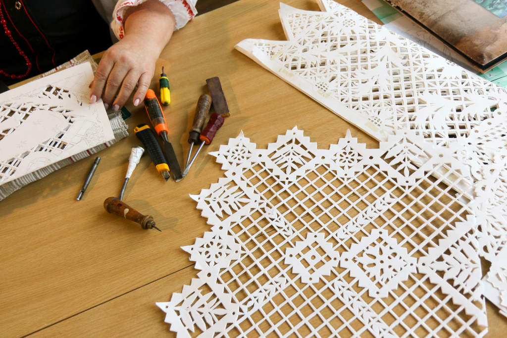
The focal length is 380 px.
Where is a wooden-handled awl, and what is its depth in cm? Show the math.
Position in the image: (128, 213)
Endpoints: (104, 201), (161, 230)
Size in the image = √((161 - 104)² + (230 - 201)²) = 64 px
Actual size ≈ 10.2 cm
Depth = focal length · actual size / size in the image = 380 · 10.2 / 64 = 60.6 cm
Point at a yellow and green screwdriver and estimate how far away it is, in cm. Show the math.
Position in the image: (165, 89)
Endpoints: (162, 66), (166, 105)
Size in the image = √((166 - 162)² + (105 - 66)²) = 39 px
Actual size ≈ 7.5 cm
Depth = focal length · actual size / size in the image = 380 · 7.5 / 39 = 73.1 cm
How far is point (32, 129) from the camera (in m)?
0.678
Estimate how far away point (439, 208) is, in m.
0.560
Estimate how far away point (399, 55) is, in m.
0.695
